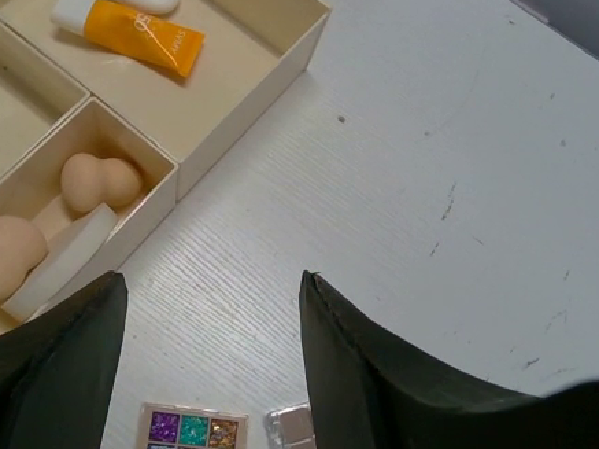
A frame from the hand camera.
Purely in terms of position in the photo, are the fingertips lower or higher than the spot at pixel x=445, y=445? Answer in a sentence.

In the photo, the fingertips appear higher than the spot at pixel x=445, y=445.

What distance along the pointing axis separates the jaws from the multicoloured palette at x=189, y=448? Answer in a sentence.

The gripper's remaining advance to be level with the multicoloured palette at x=189, y=448 is 1.0 in.

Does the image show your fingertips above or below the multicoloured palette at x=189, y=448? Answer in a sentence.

The fingertips appear above the multicoloured palette at x=189, y=448 in the image.

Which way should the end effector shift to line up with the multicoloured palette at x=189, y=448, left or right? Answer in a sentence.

With the gripper as reference, the multicoloured palette at x=189, y=448 sits to the left.

